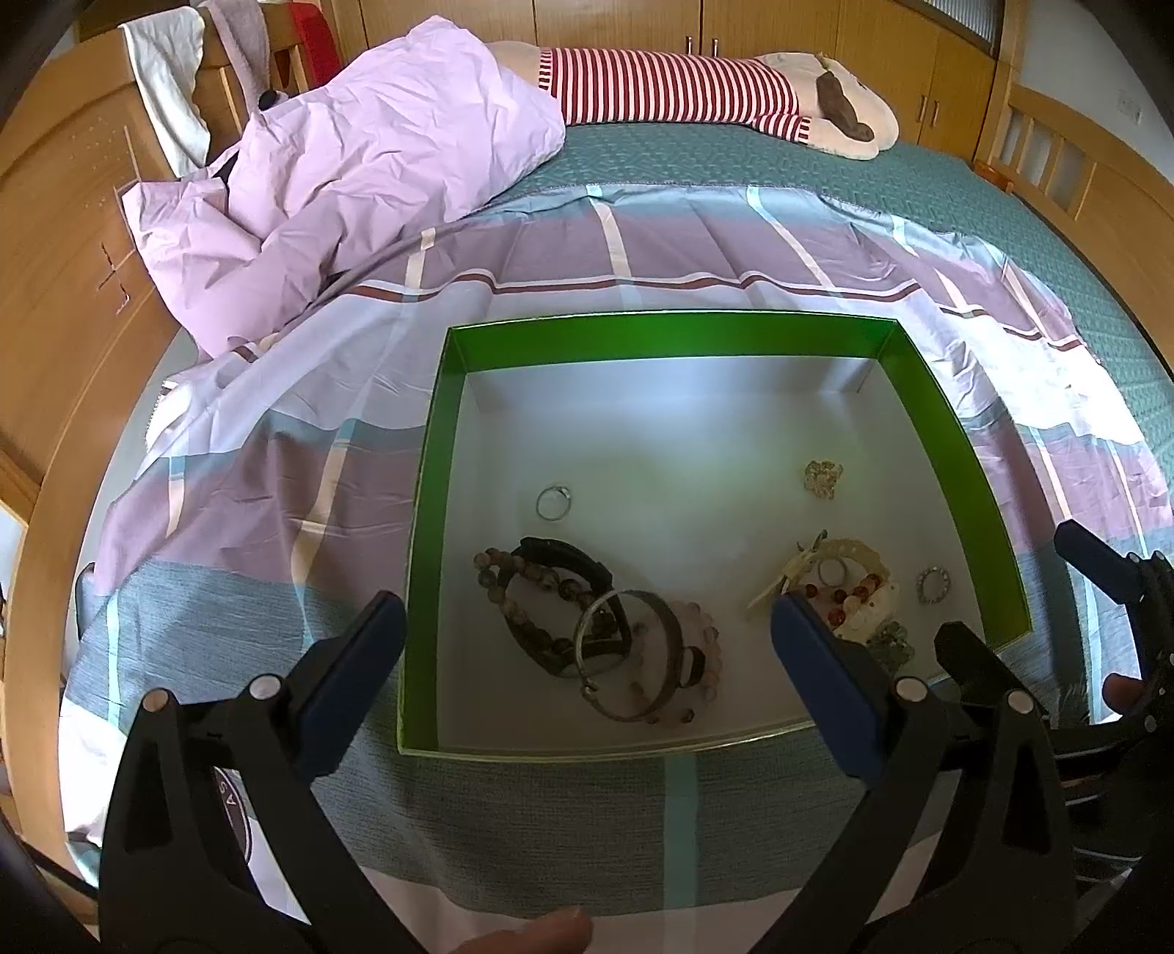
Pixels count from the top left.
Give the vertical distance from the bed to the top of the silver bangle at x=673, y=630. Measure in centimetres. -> 1.8 centimetres
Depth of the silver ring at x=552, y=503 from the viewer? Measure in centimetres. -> 24.8 centimetres
